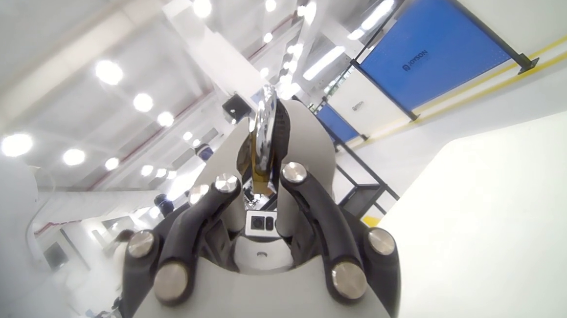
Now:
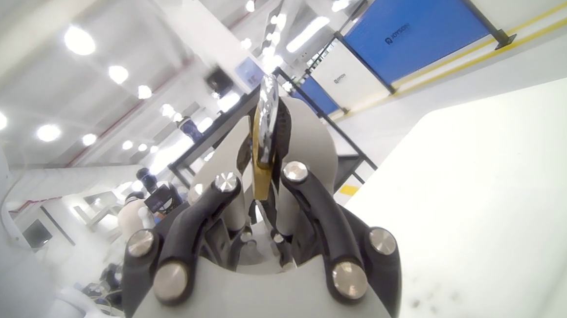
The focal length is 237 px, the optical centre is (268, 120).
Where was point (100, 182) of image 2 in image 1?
[119, 206]
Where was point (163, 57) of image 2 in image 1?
[185, 86]
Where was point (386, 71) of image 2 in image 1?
[405, 97]
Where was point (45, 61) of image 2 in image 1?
[76, 90]
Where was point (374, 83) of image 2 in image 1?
[393, 110]
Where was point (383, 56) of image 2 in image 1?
[401, 83]
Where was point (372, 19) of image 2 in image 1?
[388, 47]
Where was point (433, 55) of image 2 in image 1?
[453, 81]
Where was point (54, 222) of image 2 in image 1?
[72, 245]
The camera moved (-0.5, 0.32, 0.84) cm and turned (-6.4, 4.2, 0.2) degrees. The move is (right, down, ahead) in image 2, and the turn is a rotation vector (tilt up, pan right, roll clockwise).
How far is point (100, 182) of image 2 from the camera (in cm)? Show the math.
Same point in image 1: (119, 206)
Lens distortion: small
Without the rotation = (119, 206) rotated by (6.4, -4.2, -0.2) degrees = (100, 181)
Disparity in y = 181 − 182 = -1 px, too small to triangulate
Depth ≈ 575.1 cm
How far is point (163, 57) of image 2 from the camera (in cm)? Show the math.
Same point in image 1: (185, 86)
Lens distortion: small
Without the rotation = (185, 86) rotated by (6.4, -4.2, -0.2) degrees = (163, 57)
Disparity in x = 163 − 163 = 0 px, too small to triangulate
Depth ≈ 492.5 cm
